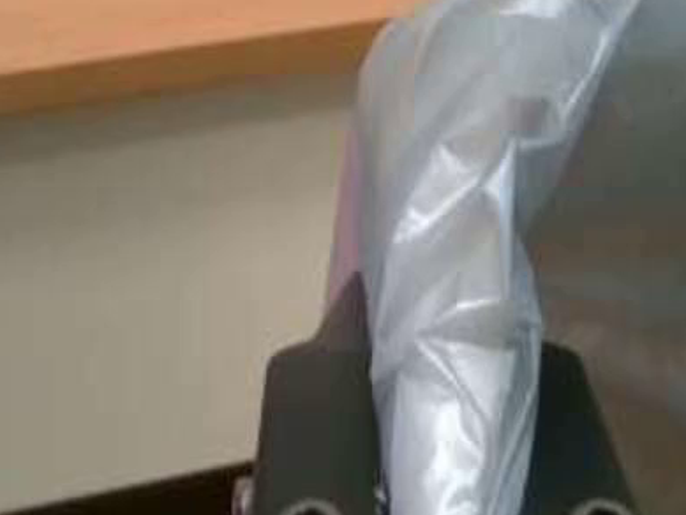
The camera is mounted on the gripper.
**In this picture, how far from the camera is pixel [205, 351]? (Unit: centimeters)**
Pixel [205, 351] sits about 39.7 cm away.

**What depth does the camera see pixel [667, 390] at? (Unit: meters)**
Approximately 0.172 m.

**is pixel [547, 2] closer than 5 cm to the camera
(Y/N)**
N

